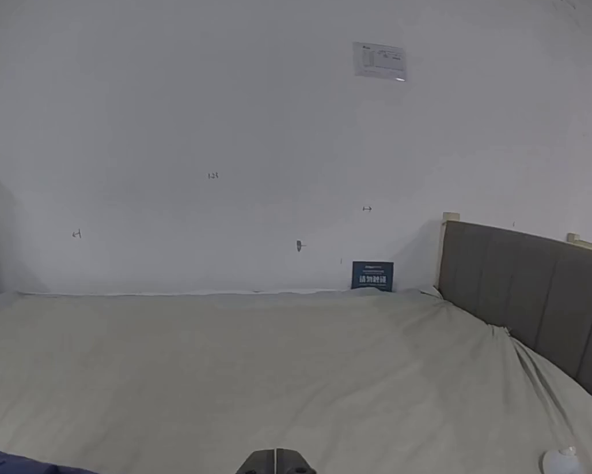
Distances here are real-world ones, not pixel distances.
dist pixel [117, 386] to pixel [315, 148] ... 1083 millimetres
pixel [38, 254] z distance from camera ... 1264 millimetres
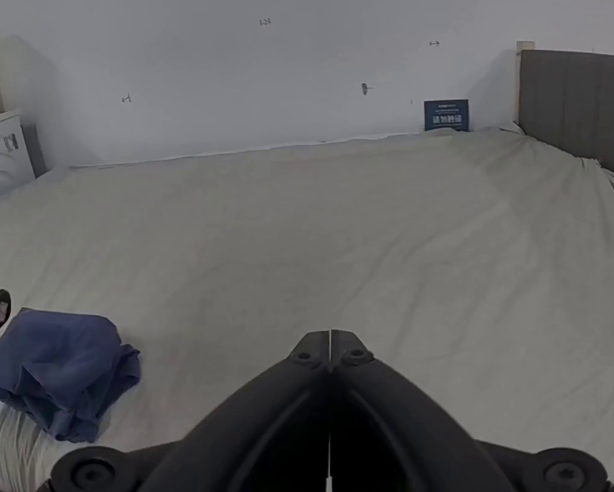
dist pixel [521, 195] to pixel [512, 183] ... 64 millimetres
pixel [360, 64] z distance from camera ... 1109 millimetres
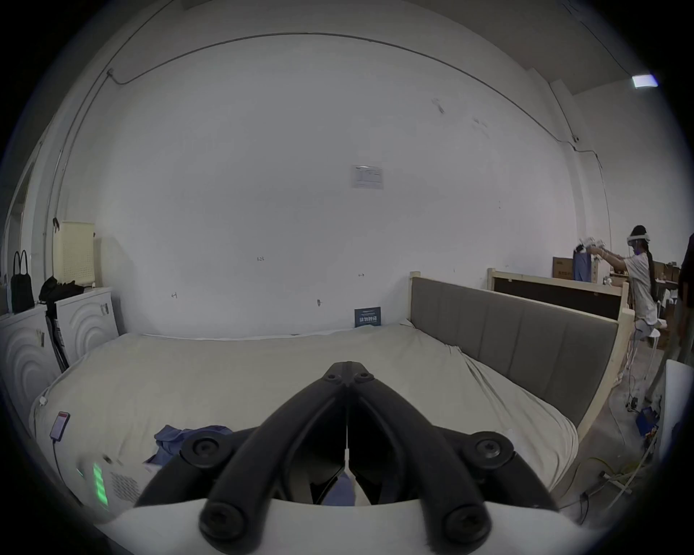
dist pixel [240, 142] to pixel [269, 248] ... 767 millimetres
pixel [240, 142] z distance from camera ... 1039 millimetres
